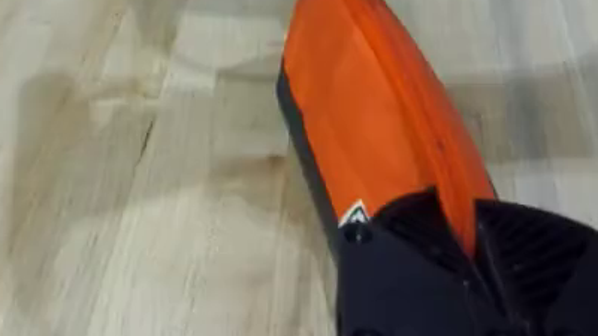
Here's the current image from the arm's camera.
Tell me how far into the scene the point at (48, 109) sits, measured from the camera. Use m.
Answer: roughly 0.365 m
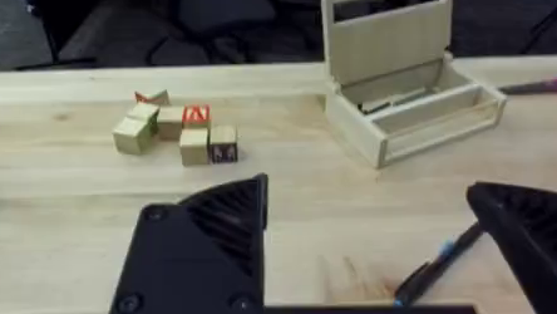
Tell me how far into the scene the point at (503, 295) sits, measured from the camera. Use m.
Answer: roughly 0.397 m
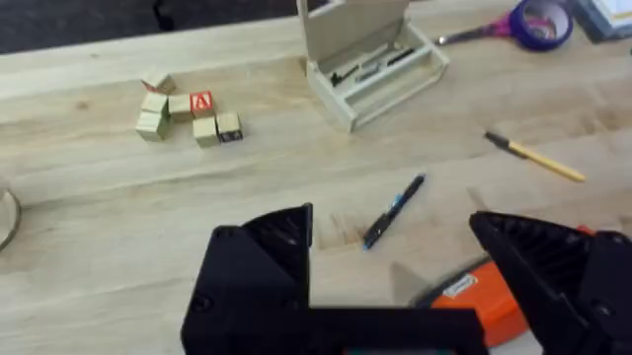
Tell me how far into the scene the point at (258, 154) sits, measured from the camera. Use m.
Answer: roughly 0.518 m
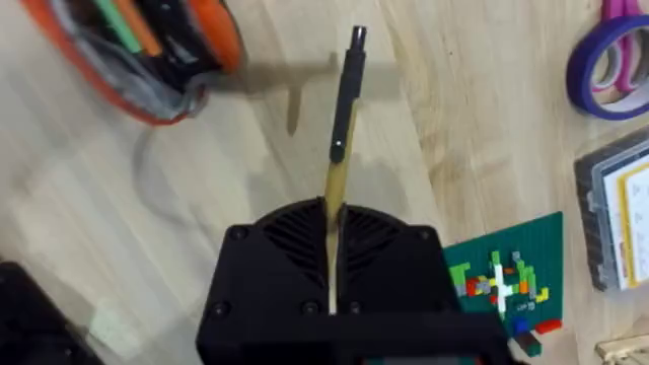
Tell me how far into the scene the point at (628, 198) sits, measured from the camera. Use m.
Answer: roughly 0.390 m
